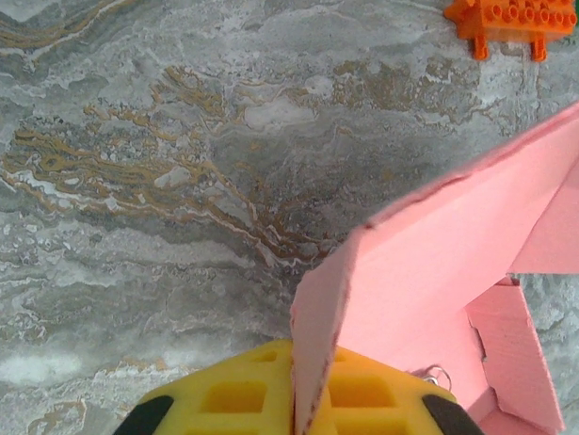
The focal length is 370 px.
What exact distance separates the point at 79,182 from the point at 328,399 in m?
0.14

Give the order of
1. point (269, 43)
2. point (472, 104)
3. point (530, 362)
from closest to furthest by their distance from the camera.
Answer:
1. point (269, 43)
2. point (530, 362)
3. point (472, 104)

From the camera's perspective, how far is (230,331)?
18.4 cm

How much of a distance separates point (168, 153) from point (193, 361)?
3.91 inches

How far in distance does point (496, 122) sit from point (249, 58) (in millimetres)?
185

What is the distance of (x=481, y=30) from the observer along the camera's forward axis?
9.25 inches

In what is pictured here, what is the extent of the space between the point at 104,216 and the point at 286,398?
0.13 meters

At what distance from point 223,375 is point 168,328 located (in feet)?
0.37

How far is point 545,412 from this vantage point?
219 mm

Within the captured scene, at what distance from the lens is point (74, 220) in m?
0.15

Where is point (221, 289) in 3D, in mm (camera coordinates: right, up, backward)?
(-33, -35, -182)

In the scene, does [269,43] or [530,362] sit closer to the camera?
[269,43]

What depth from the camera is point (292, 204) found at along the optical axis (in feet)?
0.65

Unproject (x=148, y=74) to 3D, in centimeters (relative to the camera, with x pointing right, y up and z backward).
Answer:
(-6.4, 6.4, -16.7)

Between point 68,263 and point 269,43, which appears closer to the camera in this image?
point 68,263

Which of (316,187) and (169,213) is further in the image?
(316,187)

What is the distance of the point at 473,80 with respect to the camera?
0.25m

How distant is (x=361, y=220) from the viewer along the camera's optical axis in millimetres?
215

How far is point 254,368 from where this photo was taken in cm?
7.3

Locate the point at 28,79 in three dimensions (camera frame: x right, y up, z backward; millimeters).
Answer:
(-105, 56, -148)

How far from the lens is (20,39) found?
147mm

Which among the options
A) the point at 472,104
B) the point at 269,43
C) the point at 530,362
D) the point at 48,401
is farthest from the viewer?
the point at 472,104

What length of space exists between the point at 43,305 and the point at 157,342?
0.162 feet
